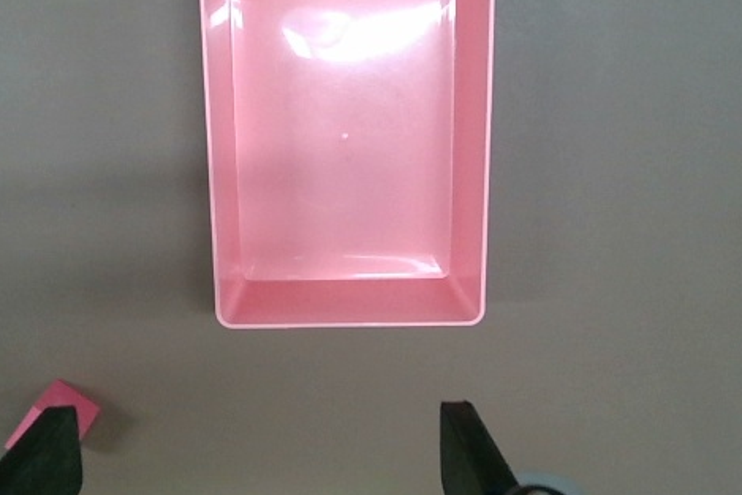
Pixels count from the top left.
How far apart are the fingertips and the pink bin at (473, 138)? 16.8 inches away.
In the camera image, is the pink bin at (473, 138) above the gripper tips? Yes.
